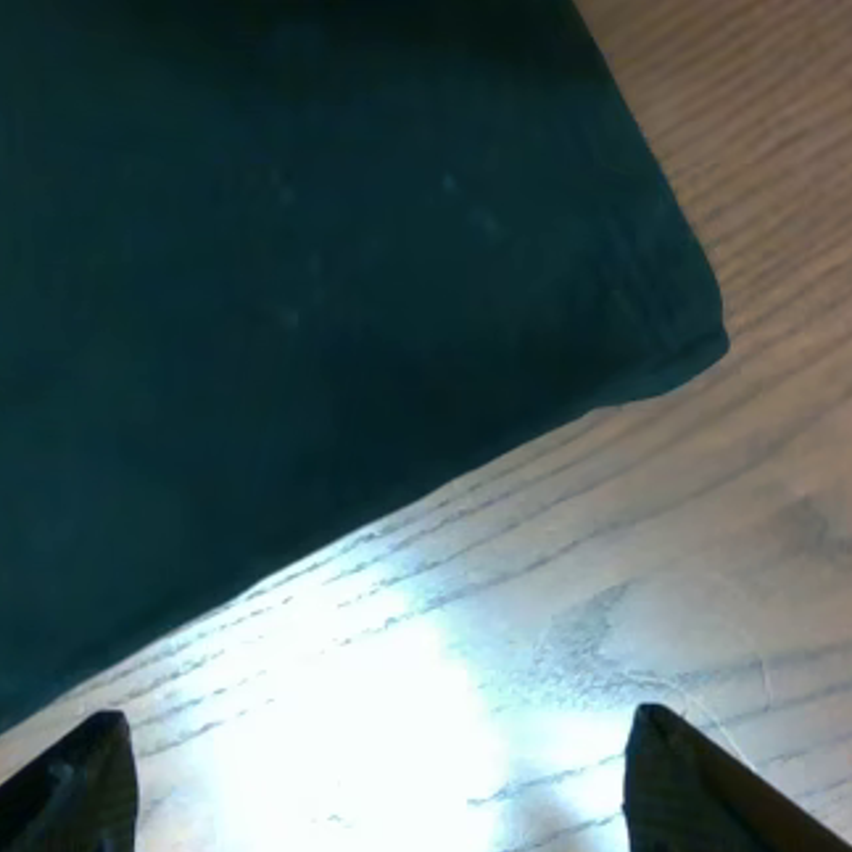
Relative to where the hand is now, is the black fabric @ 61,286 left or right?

left

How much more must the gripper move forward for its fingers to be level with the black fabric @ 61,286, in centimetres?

15.7cm

